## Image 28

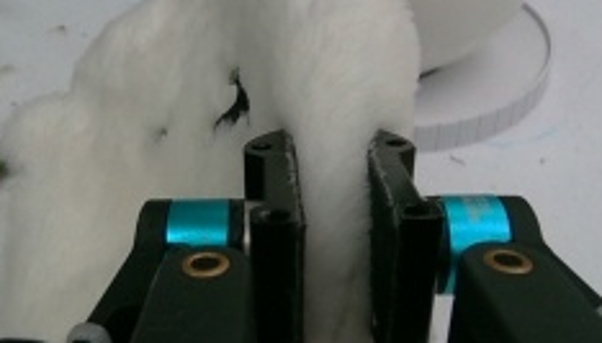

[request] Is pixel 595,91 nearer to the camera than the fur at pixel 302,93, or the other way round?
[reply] The fur at pixel 302,93.
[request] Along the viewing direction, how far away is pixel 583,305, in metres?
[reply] About 0.067 m.
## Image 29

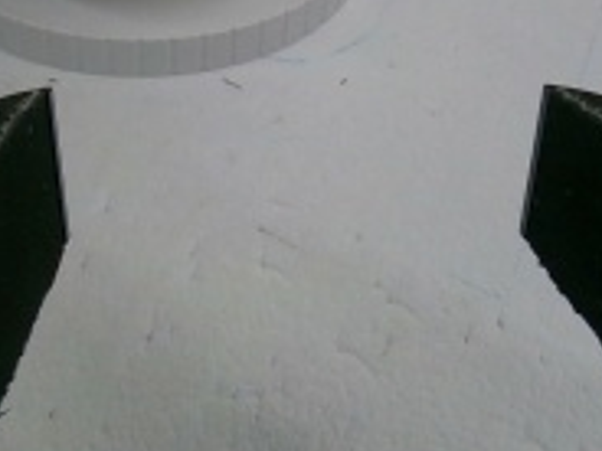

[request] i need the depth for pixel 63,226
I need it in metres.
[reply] About 0.112 m.
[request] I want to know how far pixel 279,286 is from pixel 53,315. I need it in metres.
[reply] About 0.057 m.
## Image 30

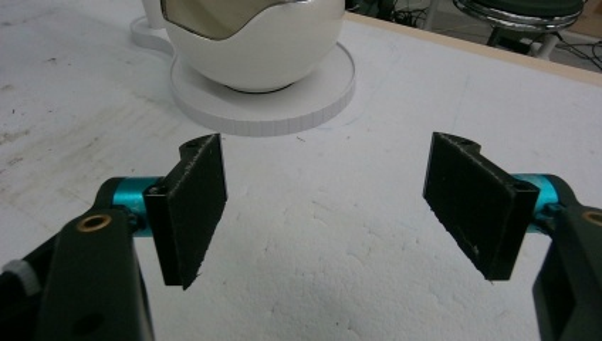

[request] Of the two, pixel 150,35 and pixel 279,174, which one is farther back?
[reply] Pixel 150,35.
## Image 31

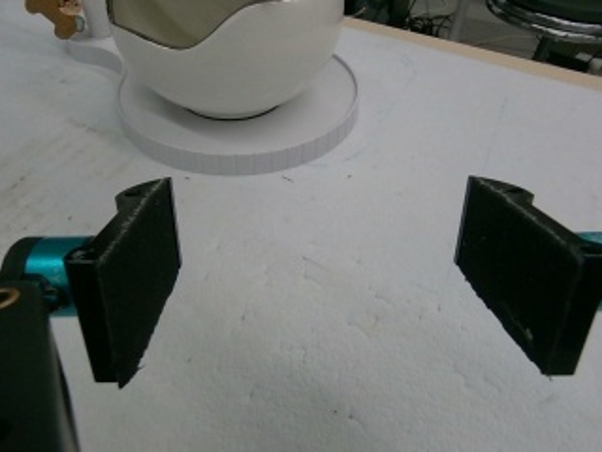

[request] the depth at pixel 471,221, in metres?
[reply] About 0.109 m.
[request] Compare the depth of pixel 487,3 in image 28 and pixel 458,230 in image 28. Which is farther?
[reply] Pixel 487,3 in image 28.
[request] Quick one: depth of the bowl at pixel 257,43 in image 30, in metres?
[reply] About 0.191 m.
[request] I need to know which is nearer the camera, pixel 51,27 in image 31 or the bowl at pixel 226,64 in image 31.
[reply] The bowl at pixel 226,64 in image 31.
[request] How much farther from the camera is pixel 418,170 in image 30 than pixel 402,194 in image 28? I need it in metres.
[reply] 0.127 m.
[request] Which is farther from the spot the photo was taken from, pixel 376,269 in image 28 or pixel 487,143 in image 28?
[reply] Pixel 487,143 in image 28.
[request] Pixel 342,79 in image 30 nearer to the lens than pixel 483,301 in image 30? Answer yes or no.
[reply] No.
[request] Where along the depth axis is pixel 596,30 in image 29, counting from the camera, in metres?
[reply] About 0.266 m.
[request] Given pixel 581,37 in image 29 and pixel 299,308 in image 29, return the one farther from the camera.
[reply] Pixel 581,37 in image 29.
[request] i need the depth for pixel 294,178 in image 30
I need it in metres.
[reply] About 0.209 m.
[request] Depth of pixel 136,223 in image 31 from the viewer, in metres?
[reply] About 0.089 m.
